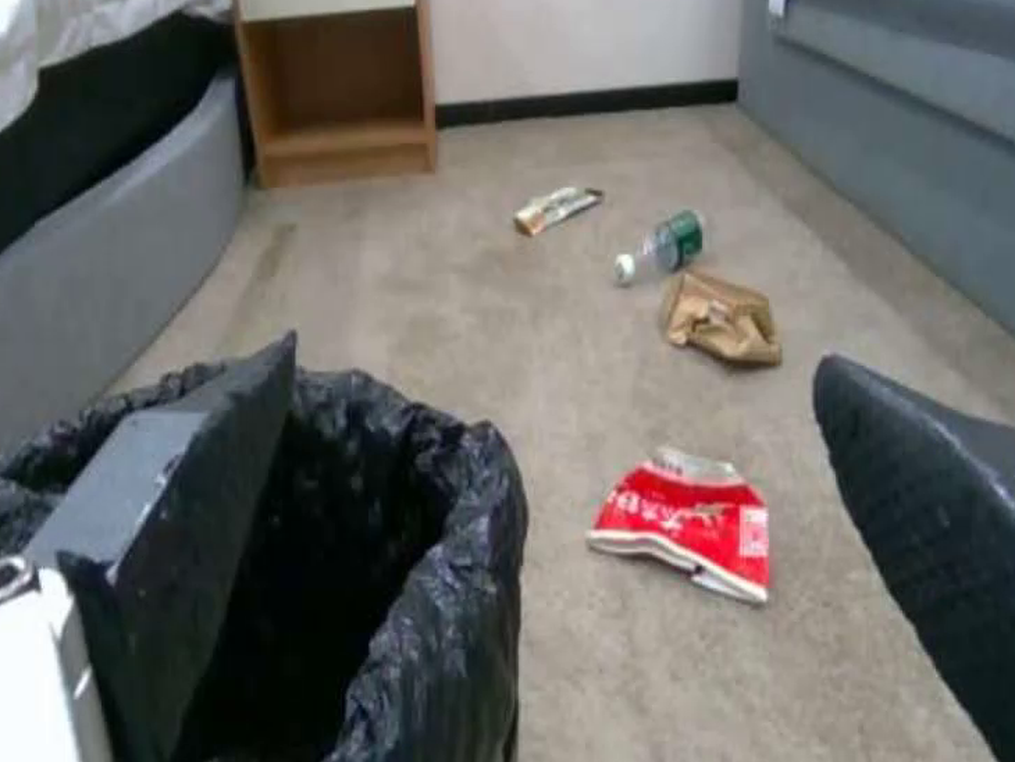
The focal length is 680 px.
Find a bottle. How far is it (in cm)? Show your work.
Pixel: (670, 246)
Endpoints: (618, 280), (701, 225)
Size in pixels = √((701 − 618)² + (280 − 225)²) = 100 px
Actual size ≈ 15.5 cm
Depth = focal length × actual size / size in pixels = 680 × 15.5 / 100 = 105.4 cm
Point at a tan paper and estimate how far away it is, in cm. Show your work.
Pixel: (718, 316)
Endpoints: (663, 300), (778, 337)
Size in pixels = √((778 − 663)² + (337 − 300)²) = 121 px
Actual size ≈ 15.6 cm
Depth = focal length × actual size / size in pixels = 680 × 15.6 / 121 = 87.7 cm
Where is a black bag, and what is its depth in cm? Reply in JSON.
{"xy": [360, 580], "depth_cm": 38.4}
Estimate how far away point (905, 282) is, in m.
1.034
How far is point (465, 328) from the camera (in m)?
1.005
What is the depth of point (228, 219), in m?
1.288
